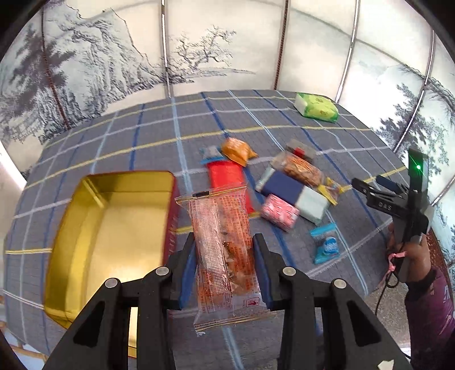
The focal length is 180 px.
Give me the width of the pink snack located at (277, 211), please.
Approximately 3.5 cm.

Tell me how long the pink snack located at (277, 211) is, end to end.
Approximately 5.1 cm.

